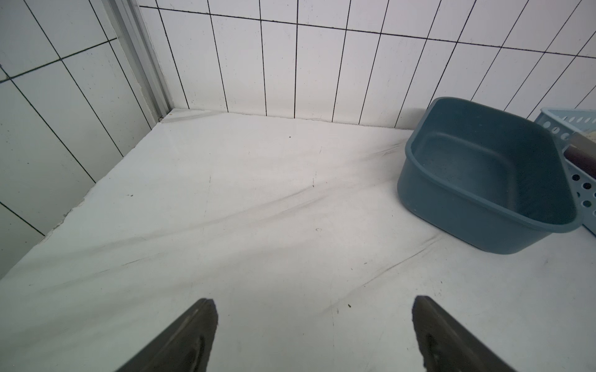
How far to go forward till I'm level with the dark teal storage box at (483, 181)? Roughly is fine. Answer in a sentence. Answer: The approach-axis offset between the TCP and the dark teal storage box at (483, 181) is 22 centimetres.
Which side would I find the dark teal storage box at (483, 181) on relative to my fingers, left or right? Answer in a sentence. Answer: In the photo, the dark teal storage box at (483, 181) is found to the right of the gripper.
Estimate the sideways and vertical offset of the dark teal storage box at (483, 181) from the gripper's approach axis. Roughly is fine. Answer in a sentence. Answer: The sideways and vertical offset from the gripper's axis to the dark teal storage box at (483, 181) is 26 centimetres right and 5 centimetres down.
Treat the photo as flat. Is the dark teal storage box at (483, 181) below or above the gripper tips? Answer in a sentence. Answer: In the photo, the dark teal storage box at (483, 181) is above the gripper tips.
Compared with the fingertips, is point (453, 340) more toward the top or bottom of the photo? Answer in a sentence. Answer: Point (453, 340) is nearer the bottom of the photo than the fingertips.
